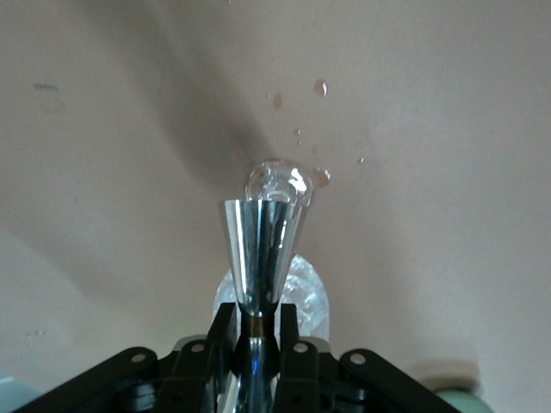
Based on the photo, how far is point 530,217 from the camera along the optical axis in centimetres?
34.1

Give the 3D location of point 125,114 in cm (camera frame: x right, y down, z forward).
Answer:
(-13.4, -8.4, 29.0)

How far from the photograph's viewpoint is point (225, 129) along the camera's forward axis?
0.295 m

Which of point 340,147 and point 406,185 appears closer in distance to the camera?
point 340,147

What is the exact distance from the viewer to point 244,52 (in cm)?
25.6

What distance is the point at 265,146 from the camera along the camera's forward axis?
30.4 centimetres

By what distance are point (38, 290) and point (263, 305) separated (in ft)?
1.489

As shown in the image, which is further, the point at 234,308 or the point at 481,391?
the point at 481,391

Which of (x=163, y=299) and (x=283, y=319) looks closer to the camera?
(x=283, y=319)

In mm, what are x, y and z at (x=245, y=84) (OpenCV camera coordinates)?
(-26, -102, 270)

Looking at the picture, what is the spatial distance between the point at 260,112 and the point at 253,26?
2.60 inches

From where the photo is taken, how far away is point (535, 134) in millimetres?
286

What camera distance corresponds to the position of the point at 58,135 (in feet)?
0.998

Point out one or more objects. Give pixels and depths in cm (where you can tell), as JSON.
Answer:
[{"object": "clear patterned stemmed glass", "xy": [312, 288]}, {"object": "shiny steel jigger", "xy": [259, 245], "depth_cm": 13.1}]

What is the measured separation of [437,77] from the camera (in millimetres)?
260

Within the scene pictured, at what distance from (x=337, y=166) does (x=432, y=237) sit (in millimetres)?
143

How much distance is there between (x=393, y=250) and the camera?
1.238 feet

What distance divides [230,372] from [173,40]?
23.5 cm
